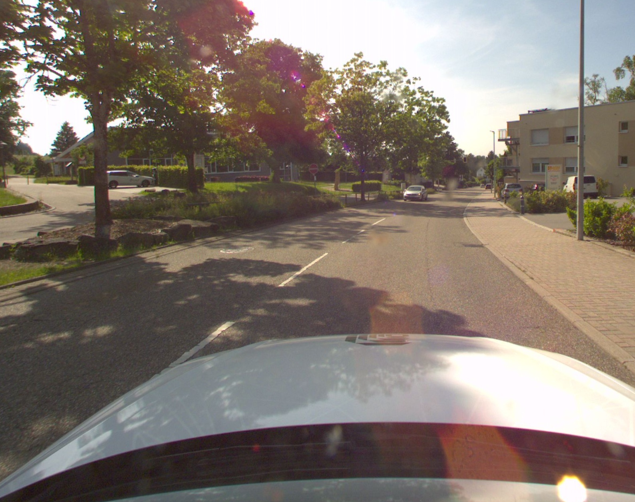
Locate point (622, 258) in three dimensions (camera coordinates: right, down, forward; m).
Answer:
(5.90, 0.19, 6.88)

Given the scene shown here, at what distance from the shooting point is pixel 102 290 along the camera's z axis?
648 centimetres

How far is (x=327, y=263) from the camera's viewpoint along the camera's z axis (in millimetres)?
7965

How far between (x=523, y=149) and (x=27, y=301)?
41.8 meters

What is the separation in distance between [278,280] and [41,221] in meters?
13.9

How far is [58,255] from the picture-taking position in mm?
8890

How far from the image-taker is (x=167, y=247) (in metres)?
10.1

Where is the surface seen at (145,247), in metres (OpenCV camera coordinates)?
(-3.89, -0.15, 9.77)

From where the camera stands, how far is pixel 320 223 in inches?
617

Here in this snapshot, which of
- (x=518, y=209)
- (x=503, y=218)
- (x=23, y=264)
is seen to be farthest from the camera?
(x=518, y=209)

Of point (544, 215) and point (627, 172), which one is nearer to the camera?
point (544, 215)

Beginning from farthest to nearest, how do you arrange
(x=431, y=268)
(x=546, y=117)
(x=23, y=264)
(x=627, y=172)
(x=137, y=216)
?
(x=546, y=117)
(x=627, y=172)
(x=137, y=216)
(x=23, y=264)
(x=431, y=268)

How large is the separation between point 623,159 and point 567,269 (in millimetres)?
32758

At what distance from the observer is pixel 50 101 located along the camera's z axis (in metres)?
8.44

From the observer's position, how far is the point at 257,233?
13.1 metres

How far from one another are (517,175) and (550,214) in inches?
1060

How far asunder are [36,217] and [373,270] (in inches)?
664

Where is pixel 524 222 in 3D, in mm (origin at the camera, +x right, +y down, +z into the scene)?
(8318, -1069, 14608)

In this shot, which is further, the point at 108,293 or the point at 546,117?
the point at 546,117

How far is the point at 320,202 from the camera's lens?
21506 mm

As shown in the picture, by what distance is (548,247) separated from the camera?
859 centimetres

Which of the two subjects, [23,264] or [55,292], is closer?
[55,292]

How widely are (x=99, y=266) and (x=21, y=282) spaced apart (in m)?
1.37
